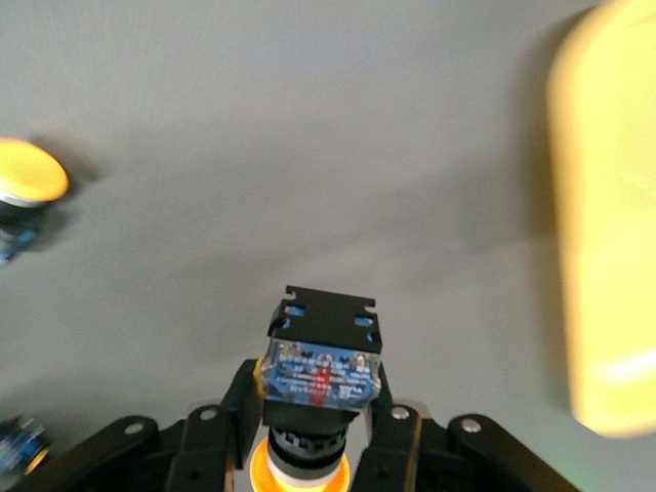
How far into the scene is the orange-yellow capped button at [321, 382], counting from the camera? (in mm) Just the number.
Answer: 122
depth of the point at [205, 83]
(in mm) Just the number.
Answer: 211
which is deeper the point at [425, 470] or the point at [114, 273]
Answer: point at [114, 273]
